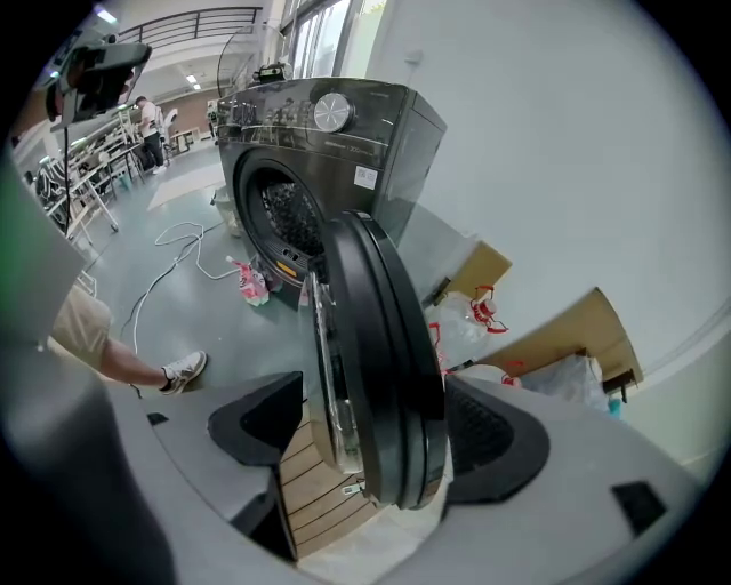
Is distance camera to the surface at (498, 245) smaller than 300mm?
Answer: no
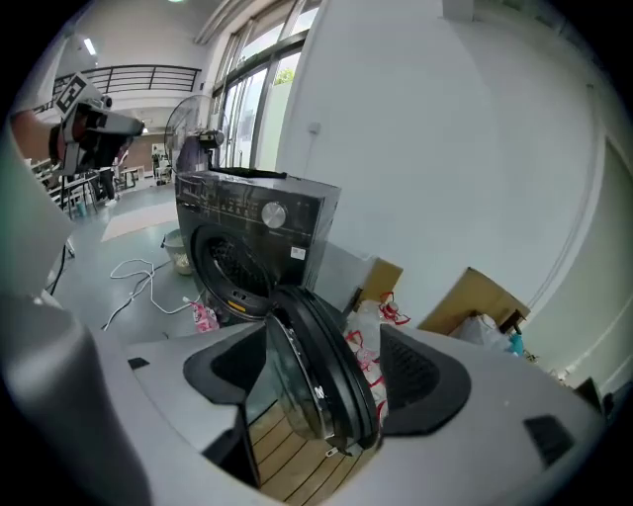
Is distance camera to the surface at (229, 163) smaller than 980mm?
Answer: no
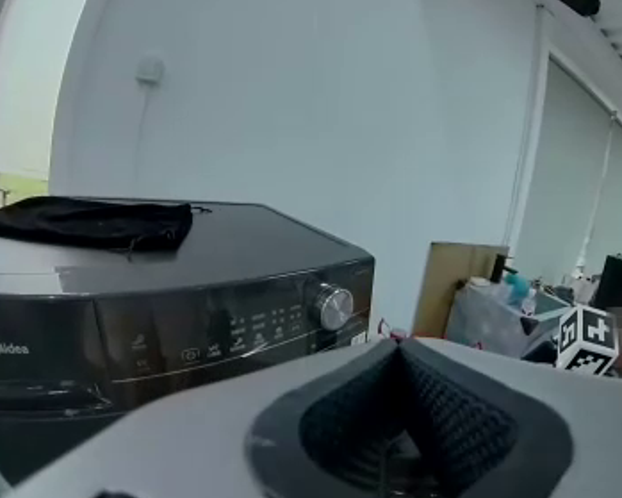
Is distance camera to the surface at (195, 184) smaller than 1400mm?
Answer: yes
